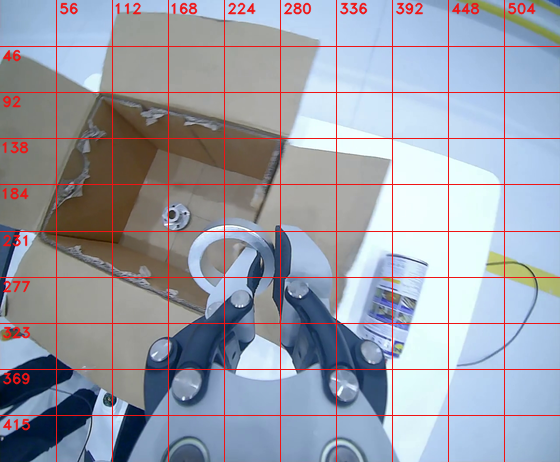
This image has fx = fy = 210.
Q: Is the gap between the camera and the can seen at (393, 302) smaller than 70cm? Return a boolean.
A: True
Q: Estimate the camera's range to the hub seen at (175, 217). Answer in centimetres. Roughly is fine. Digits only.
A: 42
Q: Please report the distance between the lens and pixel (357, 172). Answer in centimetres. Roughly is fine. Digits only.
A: 23
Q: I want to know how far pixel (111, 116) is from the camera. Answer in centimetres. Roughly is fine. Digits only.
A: 33
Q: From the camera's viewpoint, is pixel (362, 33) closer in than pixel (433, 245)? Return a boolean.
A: False
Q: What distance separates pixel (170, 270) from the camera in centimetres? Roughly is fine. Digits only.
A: 39
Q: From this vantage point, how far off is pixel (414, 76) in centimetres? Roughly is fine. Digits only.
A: 109
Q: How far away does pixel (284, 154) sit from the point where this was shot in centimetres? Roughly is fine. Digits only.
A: 26
